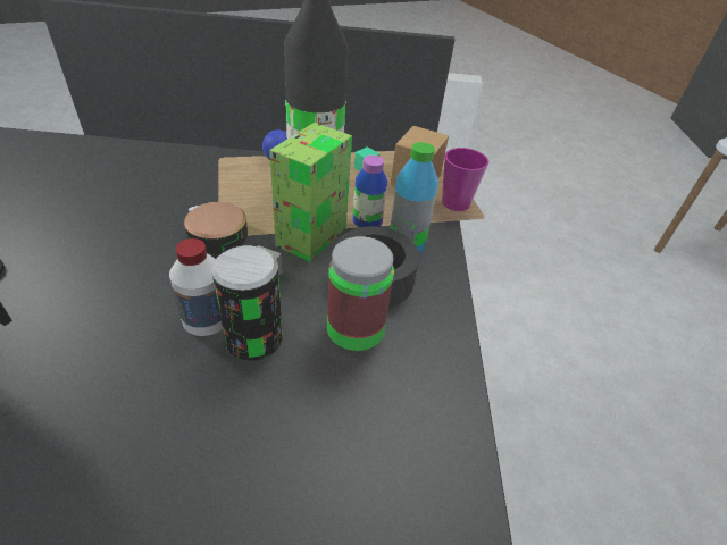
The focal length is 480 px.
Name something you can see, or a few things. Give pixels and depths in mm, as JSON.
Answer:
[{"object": "can", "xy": [249, 301], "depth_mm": 480}, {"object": "box", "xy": [310, 189], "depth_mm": 598}, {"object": "jar", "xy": [359, 292], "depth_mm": 499}, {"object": "bottle", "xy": [195, 288], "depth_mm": 519}]

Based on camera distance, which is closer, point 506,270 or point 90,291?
point 90,291

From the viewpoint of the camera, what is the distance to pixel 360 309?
516 millimetres

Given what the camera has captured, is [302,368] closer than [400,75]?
Yes

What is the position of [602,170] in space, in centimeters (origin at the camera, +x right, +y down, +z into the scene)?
(114.8, -48.8, 231.2)

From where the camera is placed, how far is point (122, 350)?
0.547 metres

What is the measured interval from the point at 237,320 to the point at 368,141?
837 millimetres

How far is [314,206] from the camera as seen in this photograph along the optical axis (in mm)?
623

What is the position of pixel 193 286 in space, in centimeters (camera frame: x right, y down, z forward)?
(-18.3, 1.5, 51.7)

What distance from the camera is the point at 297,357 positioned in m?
0.559

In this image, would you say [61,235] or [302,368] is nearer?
[302,368]

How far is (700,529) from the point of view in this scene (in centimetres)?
110.6

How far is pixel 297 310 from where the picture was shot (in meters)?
0.612

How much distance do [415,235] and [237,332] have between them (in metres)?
0.294

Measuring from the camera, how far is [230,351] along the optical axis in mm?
548

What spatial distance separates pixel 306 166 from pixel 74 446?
38.0cm

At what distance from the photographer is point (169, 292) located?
2.028 ft

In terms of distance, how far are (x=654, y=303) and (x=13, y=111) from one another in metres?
2.891
